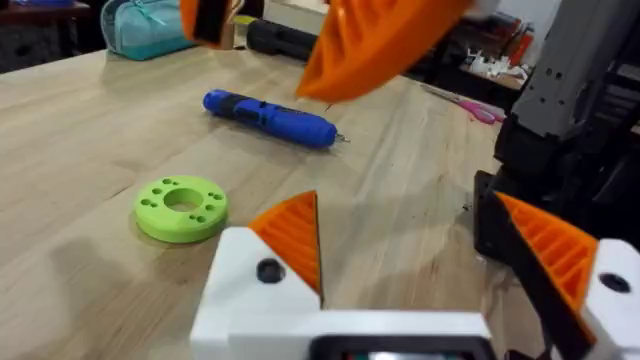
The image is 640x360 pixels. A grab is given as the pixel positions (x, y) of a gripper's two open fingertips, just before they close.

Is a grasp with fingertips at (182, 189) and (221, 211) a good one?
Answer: No

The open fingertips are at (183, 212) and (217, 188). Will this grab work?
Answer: Yes

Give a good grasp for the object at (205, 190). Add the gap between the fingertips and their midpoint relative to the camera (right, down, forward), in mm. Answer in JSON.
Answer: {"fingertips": [[185, 207], [199, 255]], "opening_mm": 69, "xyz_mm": [-125, 46, 364]}

